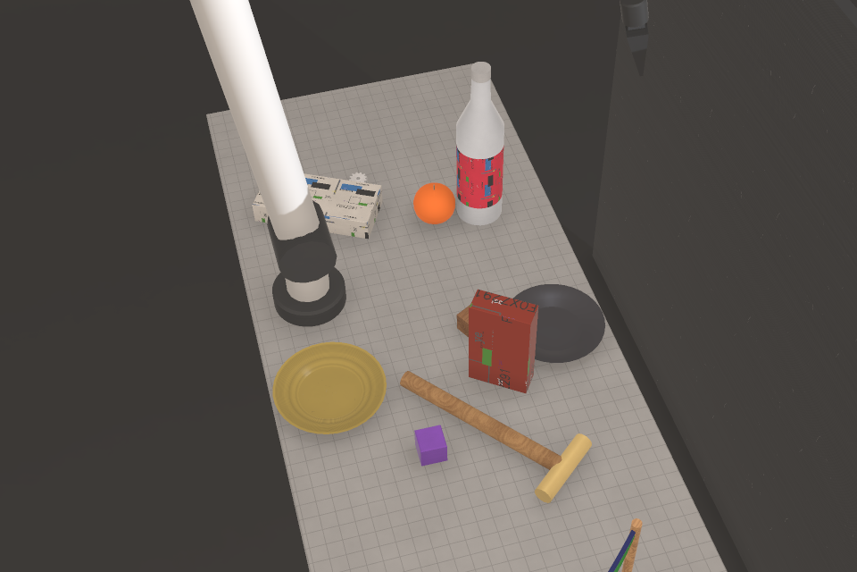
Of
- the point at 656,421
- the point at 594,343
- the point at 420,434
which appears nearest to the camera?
the point at 420,434

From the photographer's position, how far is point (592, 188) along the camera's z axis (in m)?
2.98

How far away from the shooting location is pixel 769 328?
1962mm

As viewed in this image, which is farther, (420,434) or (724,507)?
(724,507)

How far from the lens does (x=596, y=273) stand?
2789 millimetres

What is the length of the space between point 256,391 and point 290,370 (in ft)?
2.67

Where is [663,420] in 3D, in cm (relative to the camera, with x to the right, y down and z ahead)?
(49.3, 28.1, 251.6)

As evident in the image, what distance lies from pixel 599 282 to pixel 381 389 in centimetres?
111.5

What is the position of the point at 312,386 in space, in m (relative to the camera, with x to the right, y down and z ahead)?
(-0.174, 0.150, 1.791)

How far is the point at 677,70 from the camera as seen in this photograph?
2.10 m

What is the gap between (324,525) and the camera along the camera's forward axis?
5.384ft

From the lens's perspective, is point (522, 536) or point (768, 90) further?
point (768, 90)

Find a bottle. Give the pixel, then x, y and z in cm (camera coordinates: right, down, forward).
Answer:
(479, 153), at (8.1, -20.8, 188.5)

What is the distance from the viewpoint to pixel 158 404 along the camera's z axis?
2.57 metres

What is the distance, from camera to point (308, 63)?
332.2cm

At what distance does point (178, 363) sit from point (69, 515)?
1.357 feet

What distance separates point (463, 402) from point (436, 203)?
1.241 ft

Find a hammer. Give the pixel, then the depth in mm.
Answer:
(507, 436), 1701 mm

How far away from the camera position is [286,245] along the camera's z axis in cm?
174.9
